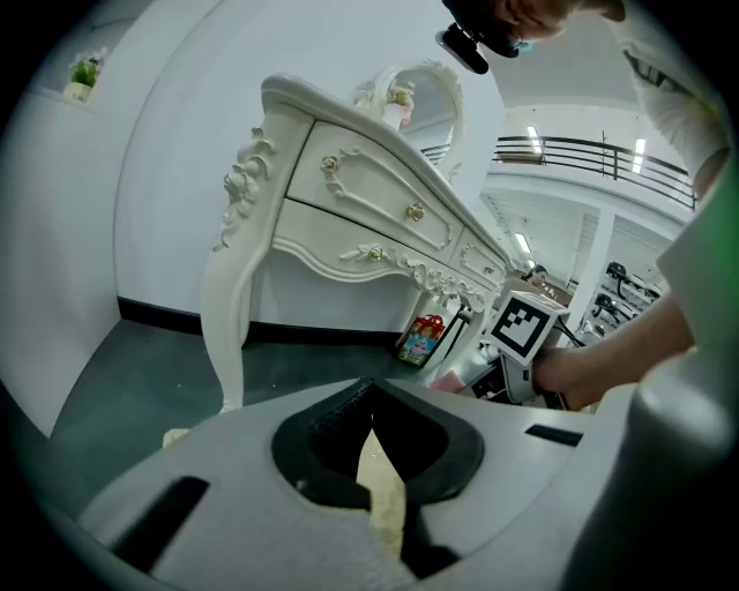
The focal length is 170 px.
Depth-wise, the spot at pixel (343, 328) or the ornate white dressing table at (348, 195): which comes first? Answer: The ornate white dressing table at (348, 195) is nearer the lens.
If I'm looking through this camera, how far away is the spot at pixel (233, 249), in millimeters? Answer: Approximately 194mm.
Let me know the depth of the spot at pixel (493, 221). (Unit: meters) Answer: Depth: 3.696m.
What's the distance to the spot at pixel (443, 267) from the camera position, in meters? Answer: Somewhere near 0.427m.
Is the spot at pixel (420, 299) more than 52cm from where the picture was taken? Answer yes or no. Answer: Yes.
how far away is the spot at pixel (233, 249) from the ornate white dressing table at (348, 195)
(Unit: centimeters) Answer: Around 17.1cm.
